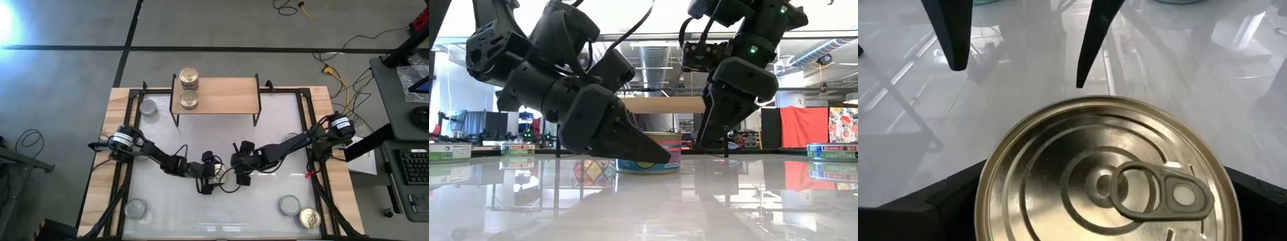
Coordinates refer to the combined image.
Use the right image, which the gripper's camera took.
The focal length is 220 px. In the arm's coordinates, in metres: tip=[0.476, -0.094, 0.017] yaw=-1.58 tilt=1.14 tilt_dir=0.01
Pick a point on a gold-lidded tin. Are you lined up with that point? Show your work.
Gold-lidded tin: at (1103, 174)
Going straight down, the gripper lands at: (1094, 160)
Offset right in the image: about 0.001 m
Offset up in the image: about -0.024 m
Image right, in the arm's axes = (cos(yaw), sin(yaw)) = (cos(-1.58), sin(-1.58)) = (-0.009, -1.000)
Image up, in the arm's axes = (-sin(yaw), cos(yaw)) = (1.000, -0.009)
Move = offset right * image right + offset up * image up = 0.001 * (-0.009, -1.000) + (-0.024) * (1.000, -0.009) = (-0.024, -0.001) m
Goal = tip + move = (0.476, -0.094) + (-0.024, -0.001) = (0.452, -0.095) m
Length of the move = sqrt((-0.024)^2 + (-0.001)^2) = 0.024 m
Lined up (within 0.02 m)? 0.024 >= 0.02, so no
